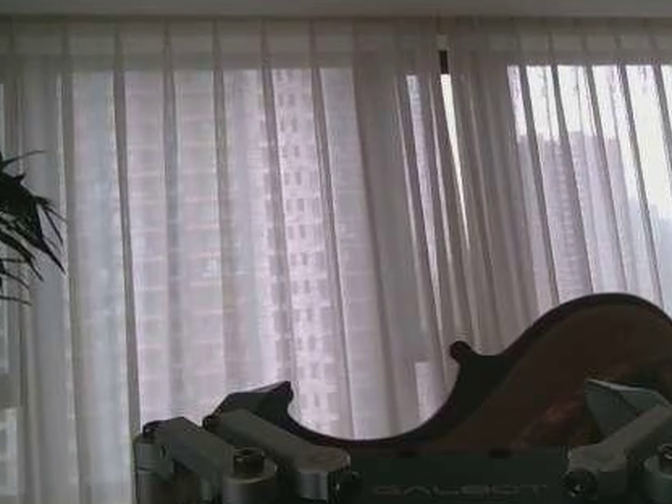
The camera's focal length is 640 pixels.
the point at x=315, y=383 depth estimate = 8.1 feet
the point at x=344, y=217 → the point at x=25, y=386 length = 4.3 feet
depth to the point at x=25, y=386 = 7.9 feet
the point at x=461, y=241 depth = 8.6 feet
3D dist the point at x=163, y=70 to the point at x=461, y=241 = 4.5 feet
the point at x=373, y=243 camera depth = 8.5 feet
the point at x=315, y=383 → the point at x=373, y=243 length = 2.0 feet
